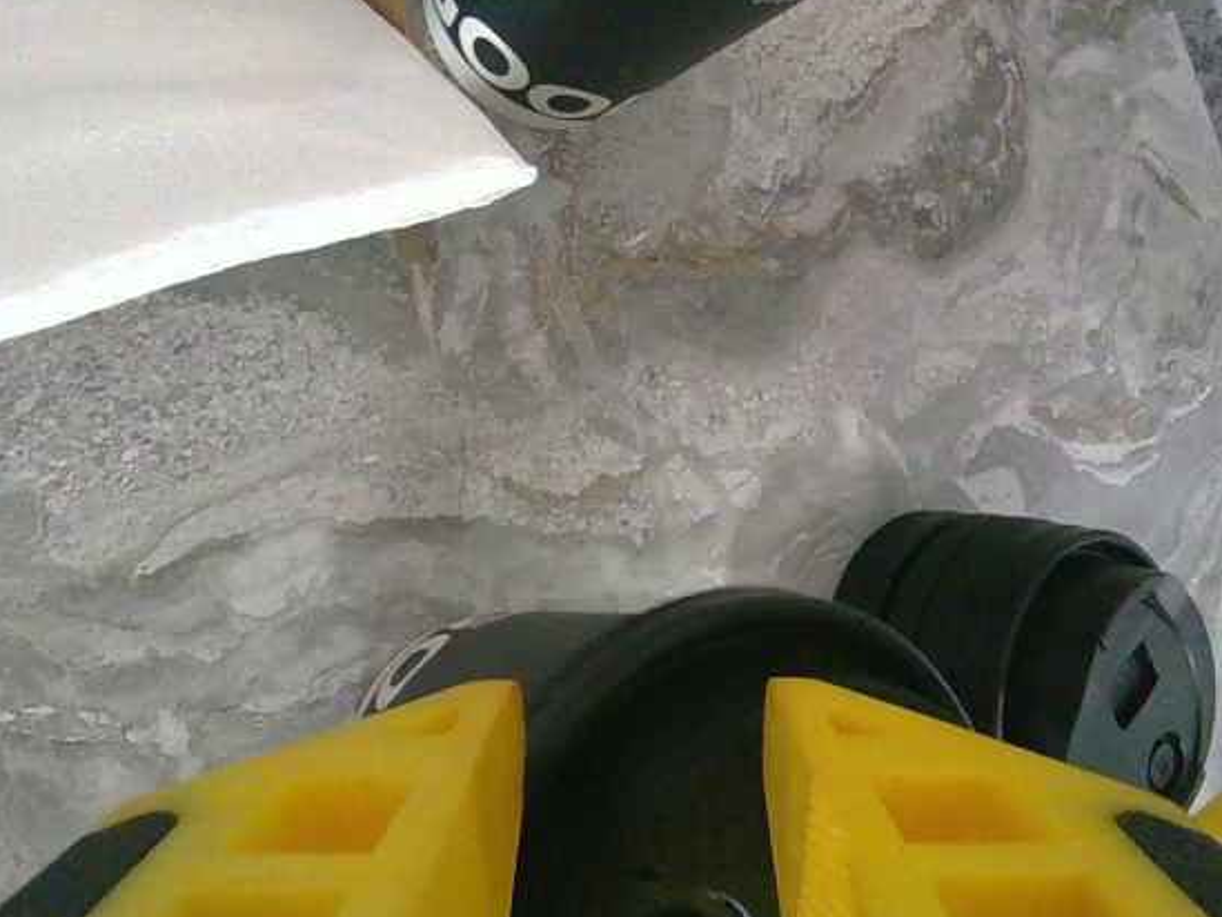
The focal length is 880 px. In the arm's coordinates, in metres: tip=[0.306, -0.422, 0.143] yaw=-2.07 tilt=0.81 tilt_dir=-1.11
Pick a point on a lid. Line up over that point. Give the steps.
Lid: at (677, 724)
Where the gripper would land: (605, 719)
Offset right in the picture ≈ 0.009 m
Offset up in the picture ≈ -0.001 m
Picture right, in the arm's axes = (cos(yaw), sin(yaw)) = (cos(-2.07), sin(-2.07)) = (-0.479, -0.878)
Picture up, in the arm's axes = (-sin(yaw), cos(yaw)) = (0.878, -0.479)
Move = offset right × picture right + offset up × picture up = 0.009 × (-0.479, -0.878) + (-0.001) × (0.878, -0.479) = (-0.005, -0.007) m
New position = tip + move = (0.306, -0.422) + (-0.005, -0.007) = (0.301, -0.429) m
Distance to move = √((-0.005)² + (-0.007)²) = 0.009 m
Lined up before the move (within 0.02 m)? 0.009 < 0.02, so yes
